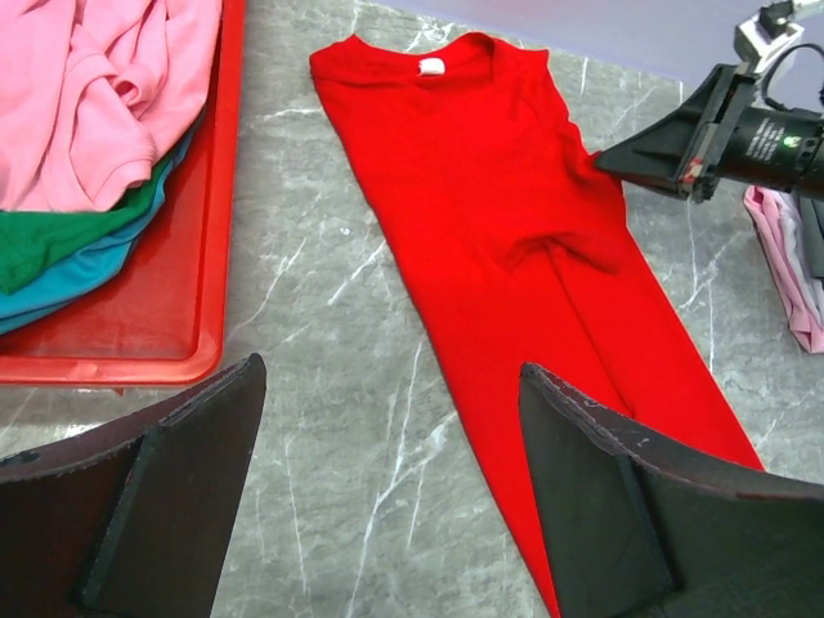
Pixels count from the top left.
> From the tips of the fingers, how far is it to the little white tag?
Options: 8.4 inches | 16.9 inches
16.9 inches
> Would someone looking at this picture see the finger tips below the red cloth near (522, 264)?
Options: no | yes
yes
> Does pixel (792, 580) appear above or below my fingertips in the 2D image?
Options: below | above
below
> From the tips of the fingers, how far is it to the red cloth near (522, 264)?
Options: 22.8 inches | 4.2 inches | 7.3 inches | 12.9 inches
12.9 inches
